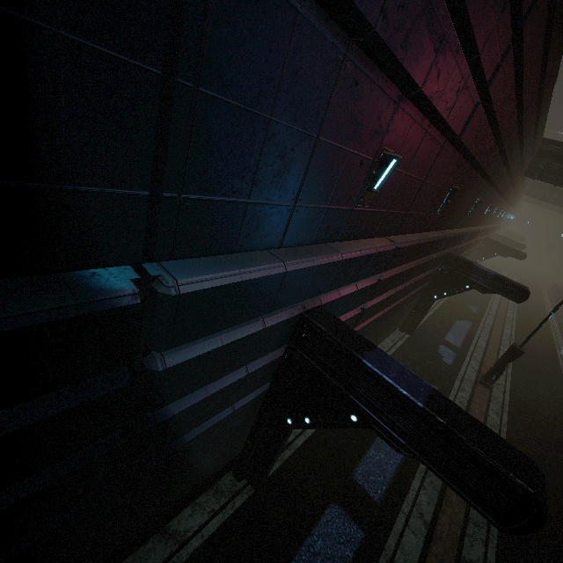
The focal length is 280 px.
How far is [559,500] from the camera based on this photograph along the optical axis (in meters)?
9.23

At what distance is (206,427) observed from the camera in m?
4.45

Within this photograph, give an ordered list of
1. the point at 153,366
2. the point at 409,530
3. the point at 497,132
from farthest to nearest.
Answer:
the point at 497,132, the point at 409,530, the point at 153,366

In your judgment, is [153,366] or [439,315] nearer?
[153,366]

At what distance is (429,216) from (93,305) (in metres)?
8.75

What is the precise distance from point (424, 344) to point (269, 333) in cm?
1397

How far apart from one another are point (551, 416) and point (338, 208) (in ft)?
54.9

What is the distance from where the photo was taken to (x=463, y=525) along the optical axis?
755 centimetres

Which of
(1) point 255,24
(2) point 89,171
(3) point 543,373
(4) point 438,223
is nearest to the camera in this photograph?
(2) point 89,171

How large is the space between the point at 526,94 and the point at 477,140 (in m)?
3.07

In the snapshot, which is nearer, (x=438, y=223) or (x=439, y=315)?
(x=438, y=223)

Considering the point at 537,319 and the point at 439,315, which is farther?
the point at 537,319

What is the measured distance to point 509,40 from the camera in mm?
4879

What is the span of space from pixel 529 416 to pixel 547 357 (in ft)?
31.7

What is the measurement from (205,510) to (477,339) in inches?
735

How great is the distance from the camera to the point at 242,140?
2.38m

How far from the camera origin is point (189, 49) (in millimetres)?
1761

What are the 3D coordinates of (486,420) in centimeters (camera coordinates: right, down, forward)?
(840, 573, 1156)

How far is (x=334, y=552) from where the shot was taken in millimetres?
6129

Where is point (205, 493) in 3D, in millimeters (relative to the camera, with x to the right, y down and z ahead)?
(-1704, 4758, 6305)

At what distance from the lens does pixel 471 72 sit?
4793 mm

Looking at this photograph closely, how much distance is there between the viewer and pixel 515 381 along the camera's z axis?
15.1 m

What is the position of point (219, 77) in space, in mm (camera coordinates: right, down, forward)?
(-436, -1431, 1978)
